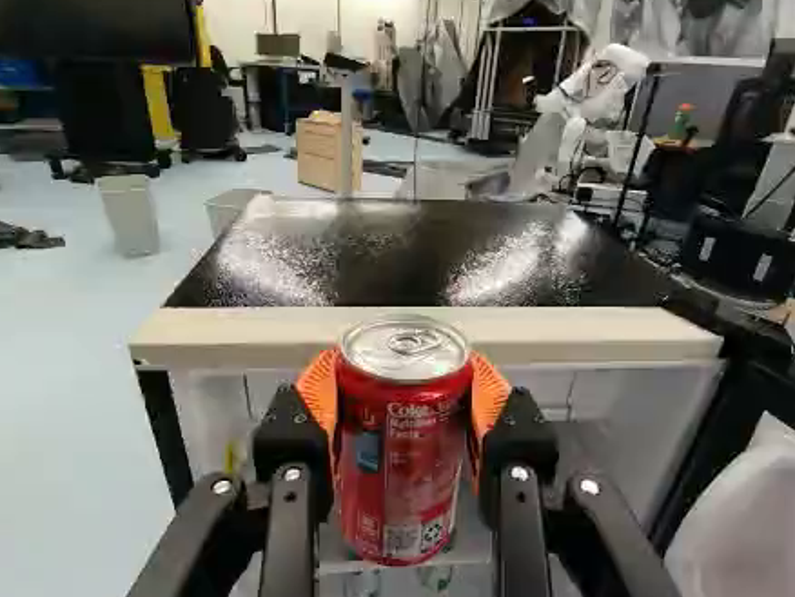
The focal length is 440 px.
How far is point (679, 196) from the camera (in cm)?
270.2
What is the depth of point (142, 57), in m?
3.274
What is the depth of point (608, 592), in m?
0.105
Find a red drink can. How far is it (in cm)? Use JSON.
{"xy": [402, 372], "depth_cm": 17.8}
